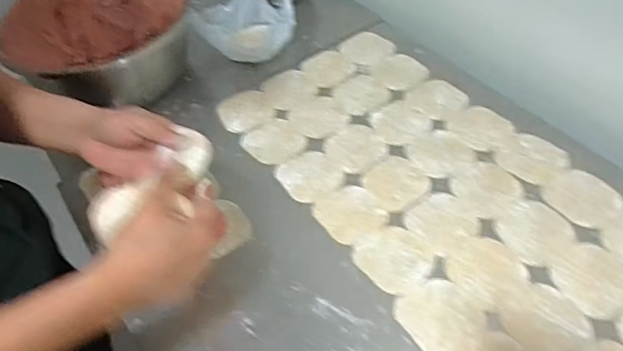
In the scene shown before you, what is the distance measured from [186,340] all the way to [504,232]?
0.385 m

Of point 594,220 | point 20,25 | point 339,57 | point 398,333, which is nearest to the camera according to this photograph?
point 398,333

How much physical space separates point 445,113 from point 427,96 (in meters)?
0.042

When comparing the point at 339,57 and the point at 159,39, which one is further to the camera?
the point at 339,57

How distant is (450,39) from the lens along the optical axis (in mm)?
876

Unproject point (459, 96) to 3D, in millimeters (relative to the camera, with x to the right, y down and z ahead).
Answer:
(223, -119, 756)

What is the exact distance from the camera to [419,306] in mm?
546

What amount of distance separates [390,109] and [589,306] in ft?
1.206

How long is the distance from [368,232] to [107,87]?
17.18 inches

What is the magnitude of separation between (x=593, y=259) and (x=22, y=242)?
25.10 inches

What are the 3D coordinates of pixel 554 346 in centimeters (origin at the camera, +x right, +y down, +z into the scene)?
(24.6, 17.2, 50.4)

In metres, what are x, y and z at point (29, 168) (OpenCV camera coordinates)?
(-0.328, -0.009, 0.582)

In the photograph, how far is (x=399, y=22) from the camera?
91.7 centimetres

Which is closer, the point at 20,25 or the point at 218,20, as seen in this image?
the point at 20,25

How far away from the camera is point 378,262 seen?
1.919 ft

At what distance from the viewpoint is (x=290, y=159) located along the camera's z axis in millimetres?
697

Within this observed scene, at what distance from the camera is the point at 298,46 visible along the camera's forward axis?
0.896m

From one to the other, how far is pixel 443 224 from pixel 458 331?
0.450ft

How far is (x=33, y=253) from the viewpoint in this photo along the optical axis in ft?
1.864

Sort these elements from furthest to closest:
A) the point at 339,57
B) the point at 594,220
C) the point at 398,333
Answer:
1. the point at 339,57
2. the point at 594,220
3. the point at 398,333

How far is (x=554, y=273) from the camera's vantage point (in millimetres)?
559

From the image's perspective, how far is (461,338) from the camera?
517mm

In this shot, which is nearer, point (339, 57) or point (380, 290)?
point (380, 290)
